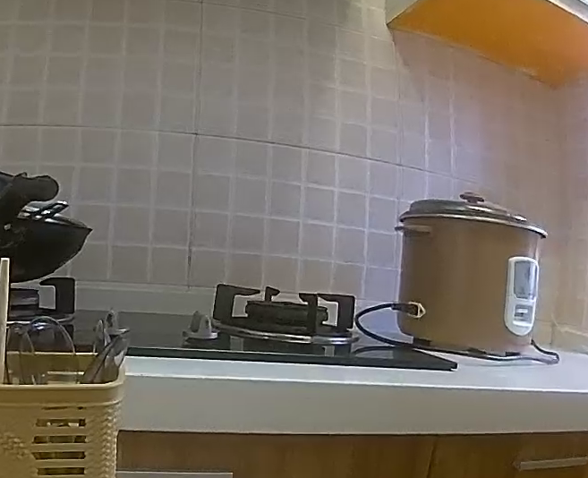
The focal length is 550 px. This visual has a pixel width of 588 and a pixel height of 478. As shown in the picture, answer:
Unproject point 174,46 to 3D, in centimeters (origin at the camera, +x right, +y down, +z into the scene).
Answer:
(-21.6, -39.5, 105.7)

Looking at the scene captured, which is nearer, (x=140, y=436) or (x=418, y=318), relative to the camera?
(x=140, y=436)

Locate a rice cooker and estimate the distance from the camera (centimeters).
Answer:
[471,277], 86.7 centimeters

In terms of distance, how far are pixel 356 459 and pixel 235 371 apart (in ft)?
0.506

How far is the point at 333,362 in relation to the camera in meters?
0.598

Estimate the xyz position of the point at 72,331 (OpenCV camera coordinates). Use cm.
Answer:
(-27.0, 11.0, 63.0)

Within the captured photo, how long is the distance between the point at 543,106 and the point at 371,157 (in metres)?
0.593

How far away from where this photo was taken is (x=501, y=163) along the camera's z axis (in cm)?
131.0

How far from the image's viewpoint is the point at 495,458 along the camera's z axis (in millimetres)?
579

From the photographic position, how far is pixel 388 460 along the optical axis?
52.9cm

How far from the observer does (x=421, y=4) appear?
1099 millimetres

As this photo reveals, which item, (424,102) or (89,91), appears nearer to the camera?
(89,91)

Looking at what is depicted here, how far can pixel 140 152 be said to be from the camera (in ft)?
3.357

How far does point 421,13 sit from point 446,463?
951 mm

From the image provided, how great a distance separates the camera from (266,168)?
3.626ft

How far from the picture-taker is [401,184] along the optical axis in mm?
1207

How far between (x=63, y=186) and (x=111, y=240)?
13.8cm

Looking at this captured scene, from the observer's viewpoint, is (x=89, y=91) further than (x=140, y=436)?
Yes
